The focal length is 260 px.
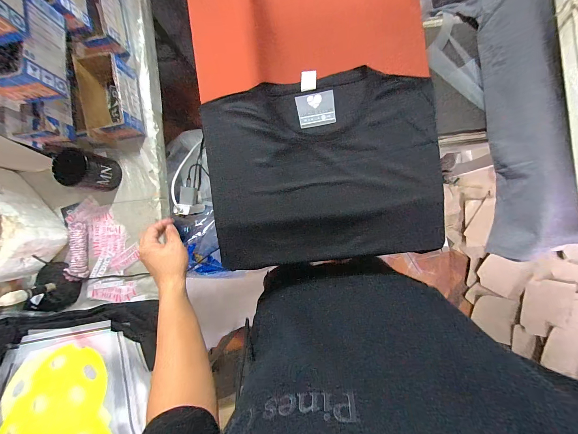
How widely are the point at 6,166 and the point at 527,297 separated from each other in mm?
2074

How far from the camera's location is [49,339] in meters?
0.576

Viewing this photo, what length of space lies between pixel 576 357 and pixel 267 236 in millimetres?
1753

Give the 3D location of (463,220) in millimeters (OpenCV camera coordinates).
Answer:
(869, 17, 1288)

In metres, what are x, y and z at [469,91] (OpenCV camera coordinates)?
(0.358, -0.249, 0.510)

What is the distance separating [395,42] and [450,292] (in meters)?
1.276

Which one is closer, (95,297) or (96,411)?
(96,411)

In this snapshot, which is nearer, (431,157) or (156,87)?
(431,157)

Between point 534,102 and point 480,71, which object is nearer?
point 534,102

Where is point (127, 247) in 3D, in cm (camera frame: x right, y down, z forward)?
(-39.3, 7.4, 62.7)

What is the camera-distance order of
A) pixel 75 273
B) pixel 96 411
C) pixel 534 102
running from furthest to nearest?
pixel 75 273 > pixel 96 411 > pixel 534 102

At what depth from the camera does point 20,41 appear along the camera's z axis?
381mm

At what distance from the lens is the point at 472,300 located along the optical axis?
128.7 centimetres

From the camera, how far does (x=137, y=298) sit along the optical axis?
62.4 centimetres

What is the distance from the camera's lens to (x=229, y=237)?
0.487m

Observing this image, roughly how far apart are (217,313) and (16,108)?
115.0 centimetres

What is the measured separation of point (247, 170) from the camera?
47.3 cm

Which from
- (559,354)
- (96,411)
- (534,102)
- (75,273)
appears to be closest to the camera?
(534,102)

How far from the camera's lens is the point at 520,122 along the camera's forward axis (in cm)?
44.6

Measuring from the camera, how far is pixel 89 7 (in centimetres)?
57.0

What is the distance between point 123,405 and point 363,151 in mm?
654

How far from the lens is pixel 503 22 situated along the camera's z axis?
0.453 meters

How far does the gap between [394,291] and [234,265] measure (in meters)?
0.306
